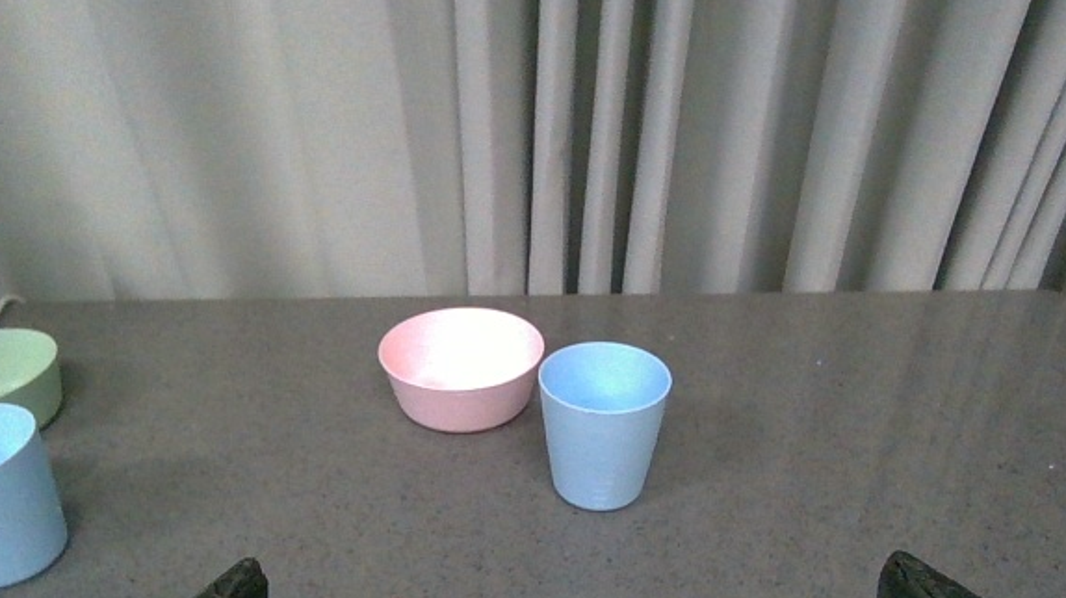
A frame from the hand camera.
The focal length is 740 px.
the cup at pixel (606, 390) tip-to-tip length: 10 cm
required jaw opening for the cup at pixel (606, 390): 6 cm
